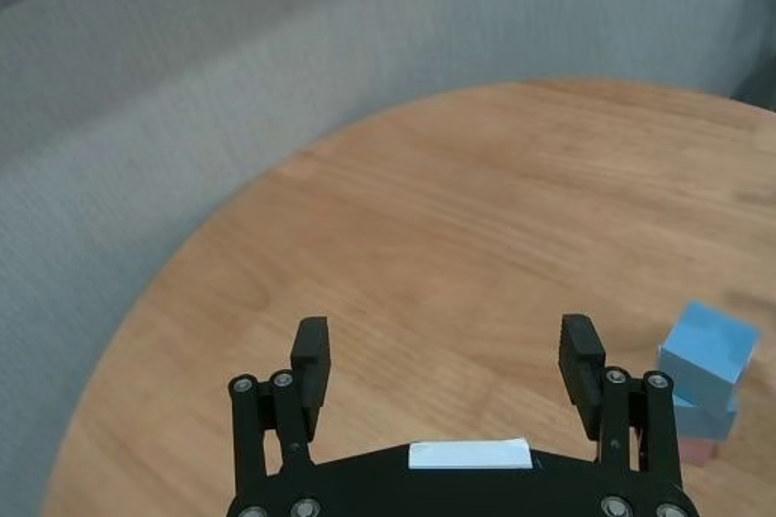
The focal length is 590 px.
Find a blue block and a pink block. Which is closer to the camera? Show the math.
Blue block: at (707, 350), depth: about 24.4 cm
Pink block: at (693, 451), depth: about 28.3 cm
Comparison: 24.4 < 28.3
Closer to the camera: blue block
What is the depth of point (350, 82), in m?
0.548
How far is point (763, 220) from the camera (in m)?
0.393
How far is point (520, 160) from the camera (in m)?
0.478
